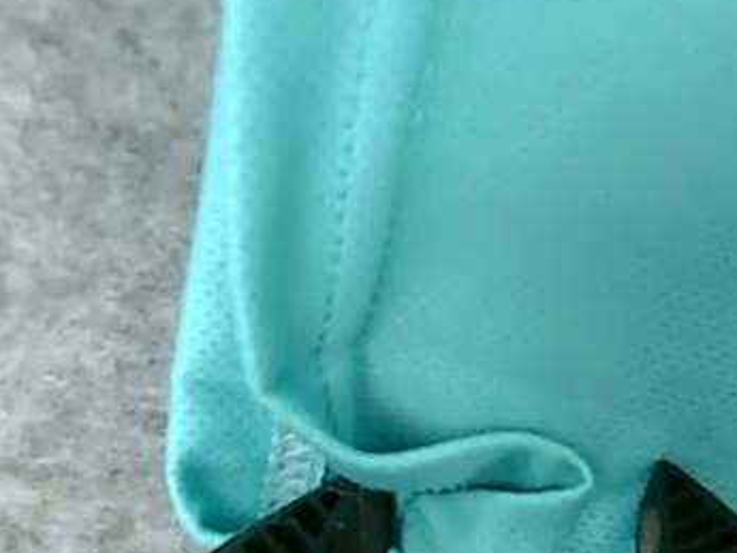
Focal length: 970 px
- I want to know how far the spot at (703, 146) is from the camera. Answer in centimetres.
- 10 centimetres
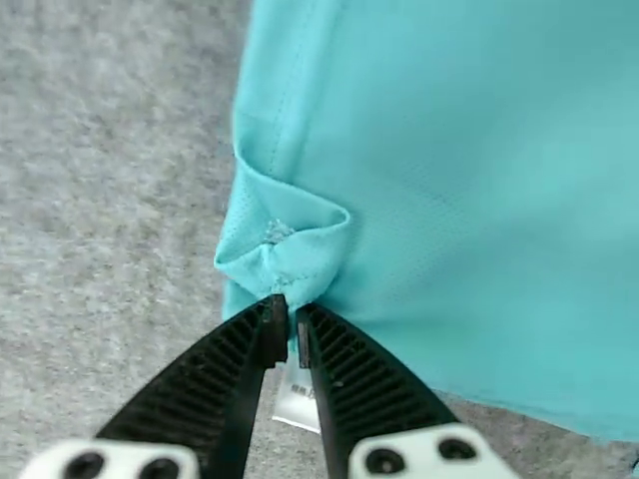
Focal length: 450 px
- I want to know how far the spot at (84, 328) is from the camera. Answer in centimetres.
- 16 centimetres
